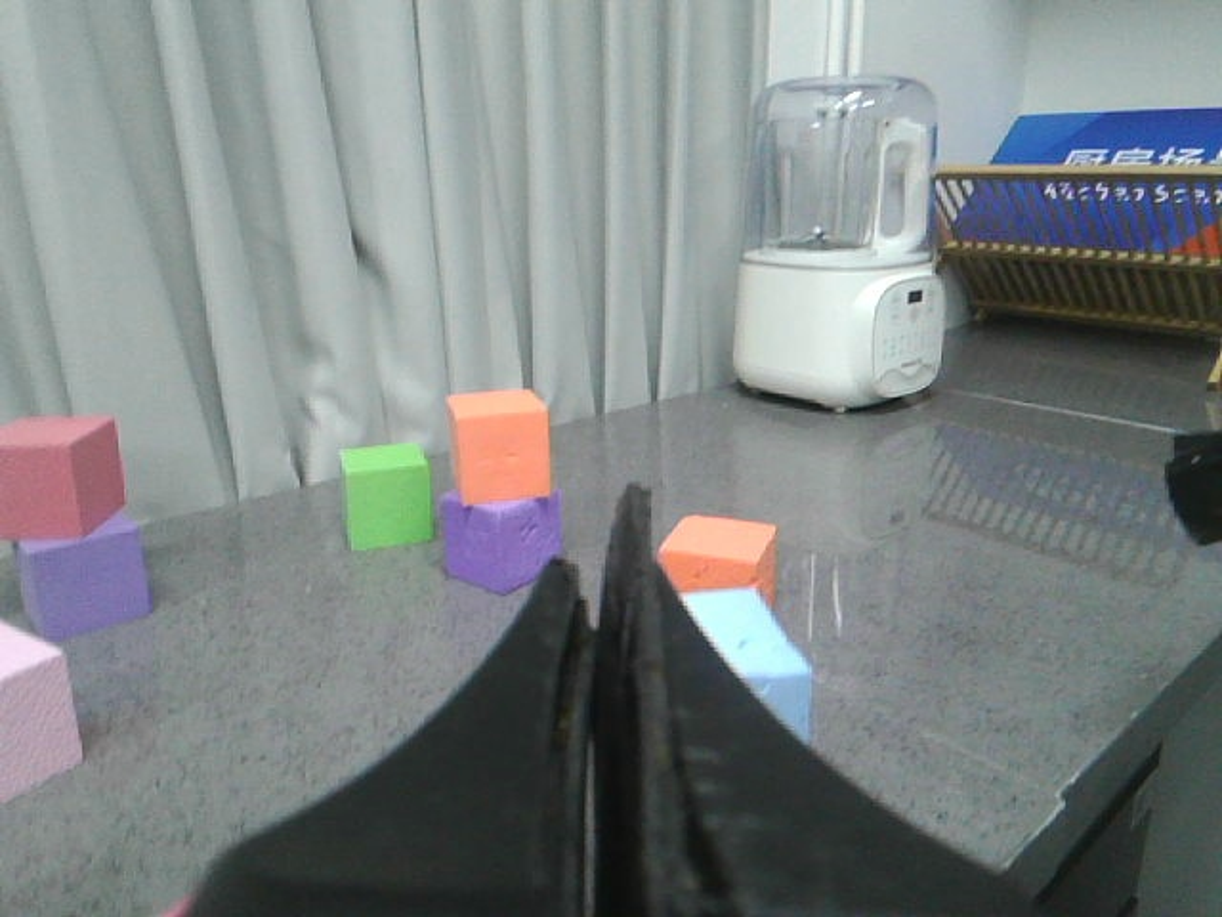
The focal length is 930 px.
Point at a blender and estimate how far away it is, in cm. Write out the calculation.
Position in the image: (839, 239)
Edges: (838, 79), (838, 409)
Size in pixels = 409 - 79 = 330 px
Physical size ~ 36.6 cm
Depth = focal length * physical size / size in pixels = 930 * 36.6 / 330 = 103.1 cm
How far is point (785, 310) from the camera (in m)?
1.066
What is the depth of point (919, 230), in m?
1.084
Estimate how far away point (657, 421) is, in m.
1.039
